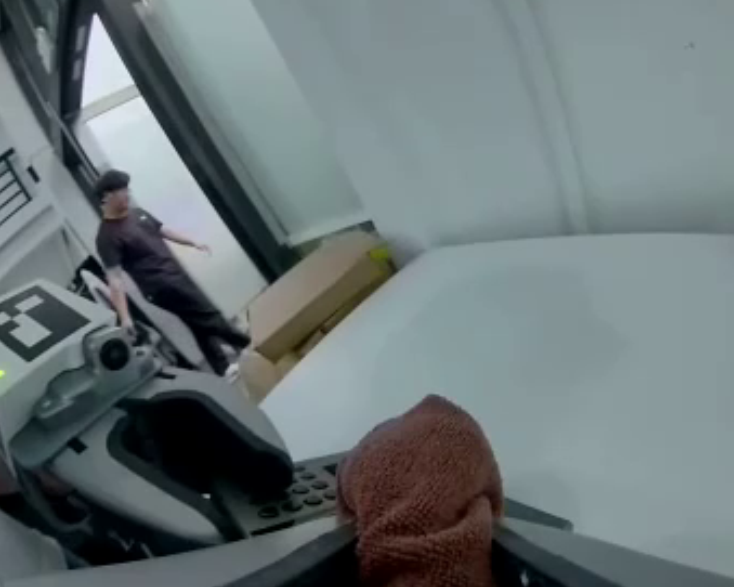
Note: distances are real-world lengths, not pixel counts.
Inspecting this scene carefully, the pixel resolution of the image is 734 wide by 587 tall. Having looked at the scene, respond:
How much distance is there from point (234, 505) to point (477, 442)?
11.9 cm

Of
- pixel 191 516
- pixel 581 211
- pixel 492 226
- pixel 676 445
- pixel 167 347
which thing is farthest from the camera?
pixel 167 347

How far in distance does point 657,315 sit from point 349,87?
0.543m

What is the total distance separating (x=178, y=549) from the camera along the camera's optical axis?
10.2cm

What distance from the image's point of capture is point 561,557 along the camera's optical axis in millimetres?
53

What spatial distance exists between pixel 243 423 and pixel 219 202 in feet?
4.746

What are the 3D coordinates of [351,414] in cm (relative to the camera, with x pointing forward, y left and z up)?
(32.6, 1.8, -12.5)

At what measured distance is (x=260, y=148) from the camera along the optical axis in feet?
4.074

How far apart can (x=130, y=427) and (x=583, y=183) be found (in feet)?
1.755

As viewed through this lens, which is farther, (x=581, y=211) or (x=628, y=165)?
(x=581, y=211)

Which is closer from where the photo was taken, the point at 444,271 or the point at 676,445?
the point at 676,445

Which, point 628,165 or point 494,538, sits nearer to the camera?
point 494,538

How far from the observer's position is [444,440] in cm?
9.0

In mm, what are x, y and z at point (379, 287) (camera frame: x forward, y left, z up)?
(590, -23, 12)

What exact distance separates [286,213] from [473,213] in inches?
40.57

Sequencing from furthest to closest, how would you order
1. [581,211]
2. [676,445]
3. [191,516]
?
[581,211], [676,445], [191,516]

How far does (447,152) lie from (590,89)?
0.741 ft

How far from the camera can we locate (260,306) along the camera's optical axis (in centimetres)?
66.0

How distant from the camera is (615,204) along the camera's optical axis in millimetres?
374

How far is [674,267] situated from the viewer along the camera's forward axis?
0.255 meters

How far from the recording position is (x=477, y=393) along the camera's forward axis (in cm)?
26.2

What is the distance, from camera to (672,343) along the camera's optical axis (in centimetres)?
19.0

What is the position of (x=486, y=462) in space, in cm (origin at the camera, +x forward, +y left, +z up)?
(8.7, -3.6, -5.1)
